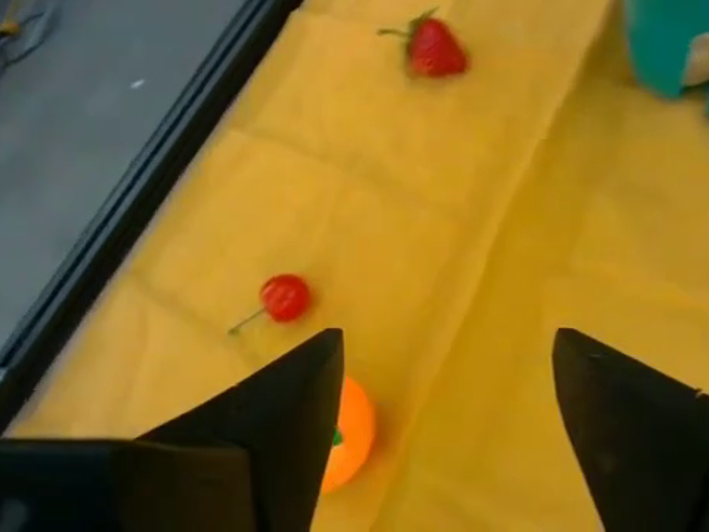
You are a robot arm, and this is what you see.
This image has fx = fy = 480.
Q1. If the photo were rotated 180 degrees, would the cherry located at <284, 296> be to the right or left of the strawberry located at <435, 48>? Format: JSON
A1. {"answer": "right"}

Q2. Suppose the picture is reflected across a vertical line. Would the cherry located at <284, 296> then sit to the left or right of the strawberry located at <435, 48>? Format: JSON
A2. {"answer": "right"}

